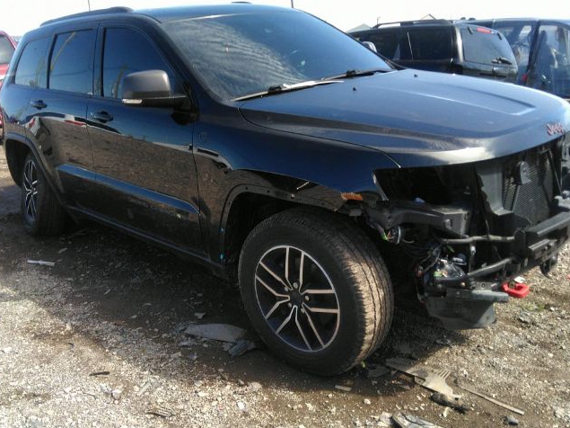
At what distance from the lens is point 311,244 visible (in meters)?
2.75

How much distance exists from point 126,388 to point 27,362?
0.72m

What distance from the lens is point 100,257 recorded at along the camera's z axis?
15.6ft

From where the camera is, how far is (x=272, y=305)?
3082 millimetres

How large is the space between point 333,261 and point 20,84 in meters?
3.88

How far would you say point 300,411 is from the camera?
2.78 meters

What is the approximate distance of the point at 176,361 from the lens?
3212 millimetres

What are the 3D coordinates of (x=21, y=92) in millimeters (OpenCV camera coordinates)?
(-2411, -1112, 5011)

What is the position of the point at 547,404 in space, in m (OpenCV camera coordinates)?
(1.25, 0.91, 2.78)

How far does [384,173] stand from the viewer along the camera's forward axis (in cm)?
258

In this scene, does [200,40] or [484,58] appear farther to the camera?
[484,58]

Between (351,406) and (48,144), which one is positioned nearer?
(351,406)

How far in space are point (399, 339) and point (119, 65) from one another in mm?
2558

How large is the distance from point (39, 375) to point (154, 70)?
1.86 m

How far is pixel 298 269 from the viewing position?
288 cm

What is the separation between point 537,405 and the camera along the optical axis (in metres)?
2.77

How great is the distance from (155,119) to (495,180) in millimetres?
1979

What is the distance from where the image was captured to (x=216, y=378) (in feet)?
10.0

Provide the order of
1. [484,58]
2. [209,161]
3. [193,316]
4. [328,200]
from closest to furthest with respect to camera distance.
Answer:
1. [328,200]
2. [209,161]
3. [193,316]
4. [484,58]

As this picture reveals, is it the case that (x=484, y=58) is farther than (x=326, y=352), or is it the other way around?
(x=484, y=58)

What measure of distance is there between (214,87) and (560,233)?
78.2 inches

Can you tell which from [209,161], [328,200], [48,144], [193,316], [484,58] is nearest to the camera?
[328,200]

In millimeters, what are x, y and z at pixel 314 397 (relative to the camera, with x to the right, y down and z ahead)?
(148, 932, 2878)
